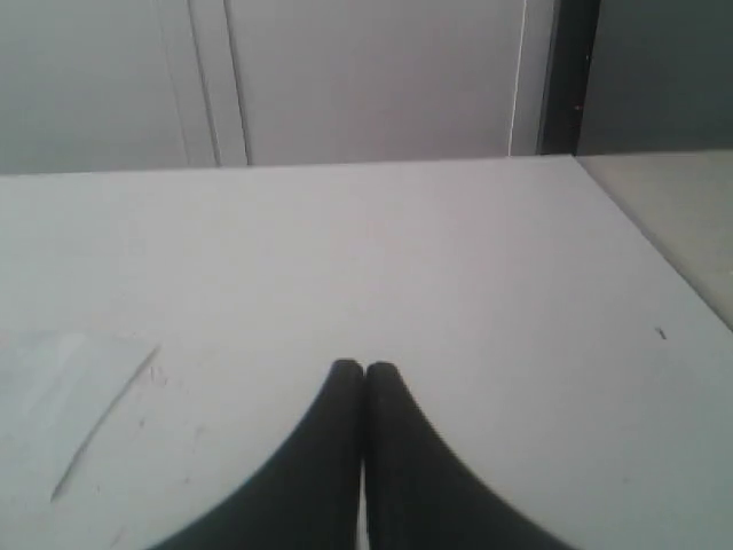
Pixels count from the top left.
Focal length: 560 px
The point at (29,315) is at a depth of 18 inches.
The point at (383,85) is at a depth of 33 inches.
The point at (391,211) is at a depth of 22 inches.
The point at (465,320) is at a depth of 16 inches.
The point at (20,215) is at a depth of 23 inches.
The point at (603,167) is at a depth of 26 inches.
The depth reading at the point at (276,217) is 22 inches.
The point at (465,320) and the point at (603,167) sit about 13 inches from each other.
